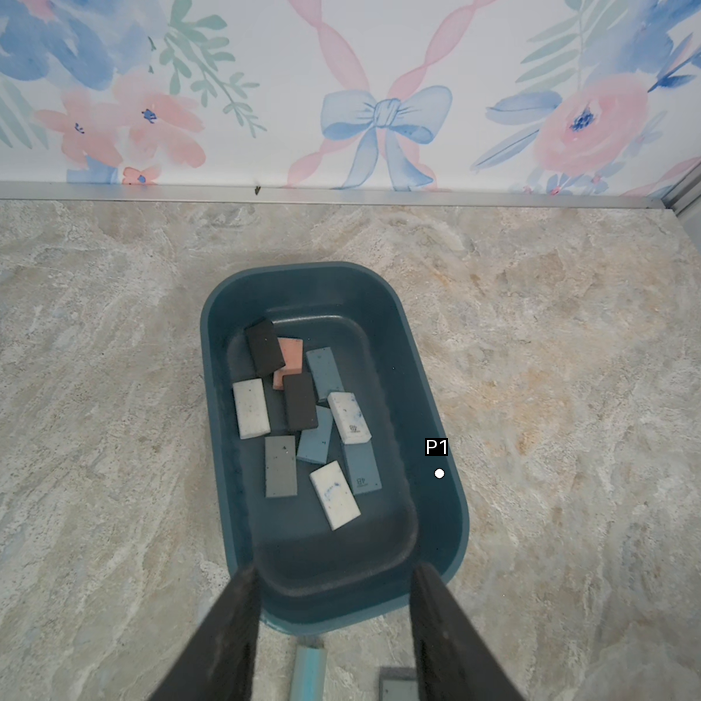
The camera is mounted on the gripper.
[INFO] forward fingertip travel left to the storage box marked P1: 16.5 cm
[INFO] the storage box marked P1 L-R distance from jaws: right 7.6 cm
